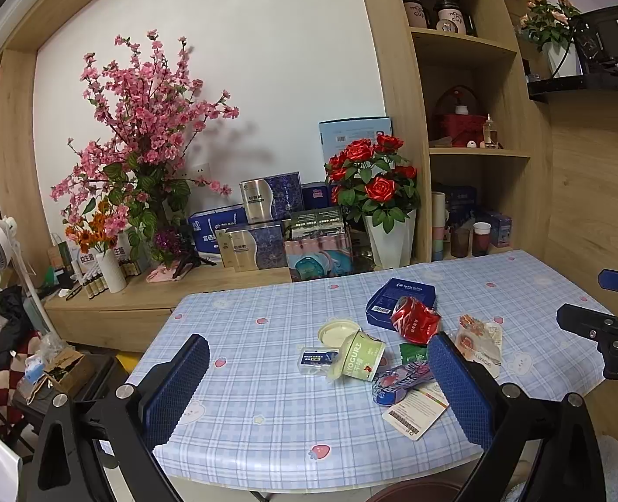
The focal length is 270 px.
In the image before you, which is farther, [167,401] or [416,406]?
[416,406]

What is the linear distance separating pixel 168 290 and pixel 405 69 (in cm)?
113.8

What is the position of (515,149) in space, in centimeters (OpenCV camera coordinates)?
(74.1, -37.6, 70.9)

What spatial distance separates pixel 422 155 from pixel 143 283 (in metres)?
1.216

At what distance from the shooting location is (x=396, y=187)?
2.422 feet

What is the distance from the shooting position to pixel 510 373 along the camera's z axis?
34.2 centimetres

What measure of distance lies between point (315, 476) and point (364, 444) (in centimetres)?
8.5

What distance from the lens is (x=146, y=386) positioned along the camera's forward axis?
0.228ft

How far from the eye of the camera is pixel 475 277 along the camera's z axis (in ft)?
2.180

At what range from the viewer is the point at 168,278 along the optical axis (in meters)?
1.033

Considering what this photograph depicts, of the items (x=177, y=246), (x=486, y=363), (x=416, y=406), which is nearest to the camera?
(x=416, y=406)

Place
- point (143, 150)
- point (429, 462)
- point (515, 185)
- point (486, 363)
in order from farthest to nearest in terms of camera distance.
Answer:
1. point (143, 150)
2. point (515, 185)
3. point (486, 363)
4. point (429, 462)

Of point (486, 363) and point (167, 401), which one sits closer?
point (167, 401)

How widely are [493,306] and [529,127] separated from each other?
62.7 centimetres

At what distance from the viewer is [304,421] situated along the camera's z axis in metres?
0.359

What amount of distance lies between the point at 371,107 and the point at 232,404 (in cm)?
108.8

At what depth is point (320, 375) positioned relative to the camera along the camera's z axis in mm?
450

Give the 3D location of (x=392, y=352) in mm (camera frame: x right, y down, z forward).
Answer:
(160, 195, 474)

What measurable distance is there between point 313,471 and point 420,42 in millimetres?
1078

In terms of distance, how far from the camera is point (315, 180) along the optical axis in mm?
1078

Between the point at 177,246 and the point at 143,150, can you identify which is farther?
the point at 177,246

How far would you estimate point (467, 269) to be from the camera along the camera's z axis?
713 millimetres

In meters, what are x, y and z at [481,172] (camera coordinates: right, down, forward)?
(0.759, -0.353, 0.979)
